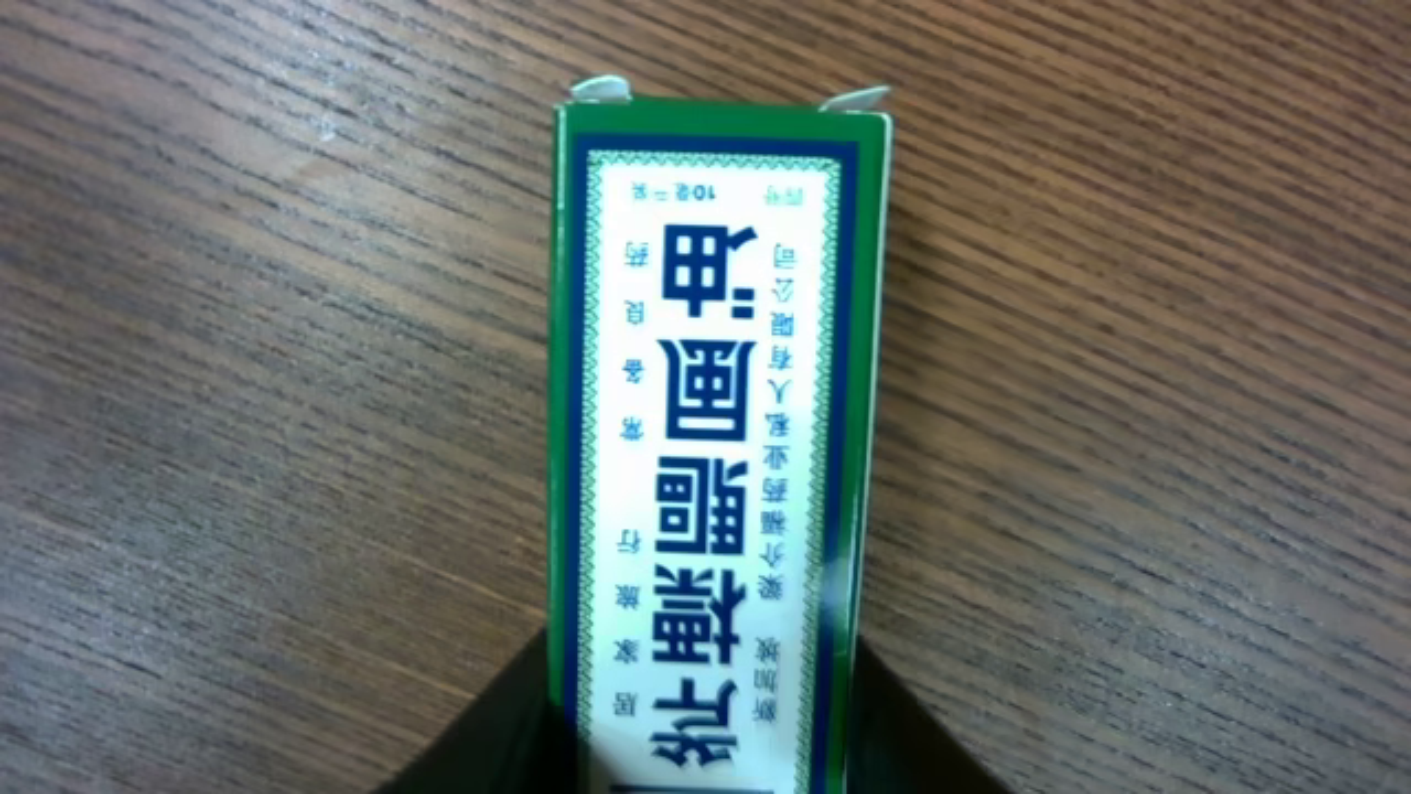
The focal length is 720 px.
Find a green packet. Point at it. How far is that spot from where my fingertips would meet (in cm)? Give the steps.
Where the fingertips would meet: pixel (697, 658), depth ≈ 9.5 cm
Green packet: pixel (717, 195), depth ≈ 6.7 cm
Forward = object depth - fingertip depth = 6.7 - 9.5 = -2.8 cm
Right of the fingertips ≈ 0.2 cm
Down from the fingertips ≈ -5.4 cm
Distance = √(forward² + right² + down²) = √((-2.8)² + 0.2² + (-5.4)²) = 6.1 cm
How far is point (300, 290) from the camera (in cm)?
9.5
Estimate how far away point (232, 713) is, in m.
0.10
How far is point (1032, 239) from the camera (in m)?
0.09
